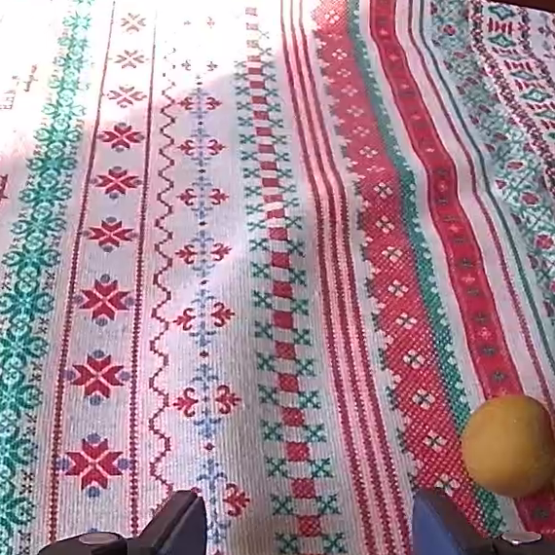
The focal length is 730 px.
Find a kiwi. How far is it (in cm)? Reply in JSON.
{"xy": [509, 446], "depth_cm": 19.0}
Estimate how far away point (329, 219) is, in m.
0.254
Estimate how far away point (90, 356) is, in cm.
20.8
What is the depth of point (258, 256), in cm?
23.5
